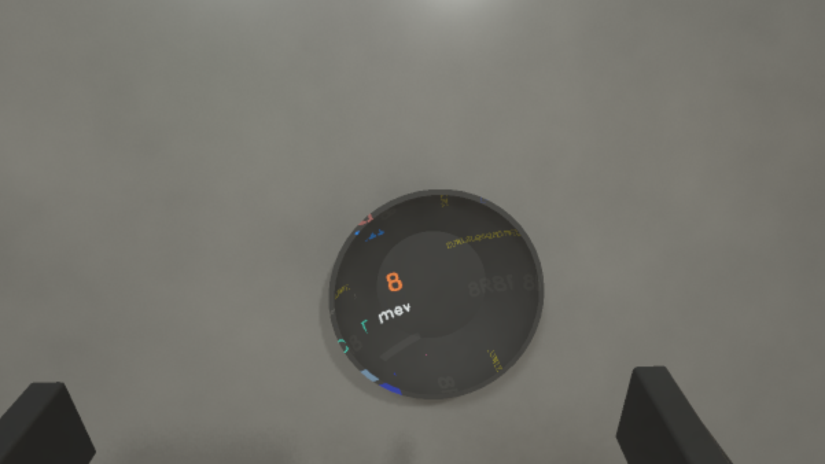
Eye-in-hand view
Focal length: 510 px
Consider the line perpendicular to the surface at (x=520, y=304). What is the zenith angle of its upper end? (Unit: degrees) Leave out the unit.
52
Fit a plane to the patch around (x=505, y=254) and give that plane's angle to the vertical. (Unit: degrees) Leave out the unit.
44
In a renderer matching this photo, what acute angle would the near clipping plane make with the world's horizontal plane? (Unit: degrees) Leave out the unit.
10
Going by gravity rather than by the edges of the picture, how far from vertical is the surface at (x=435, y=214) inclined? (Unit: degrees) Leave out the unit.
46
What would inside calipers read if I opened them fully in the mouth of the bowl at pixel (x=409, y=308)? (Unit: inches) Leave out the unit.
3
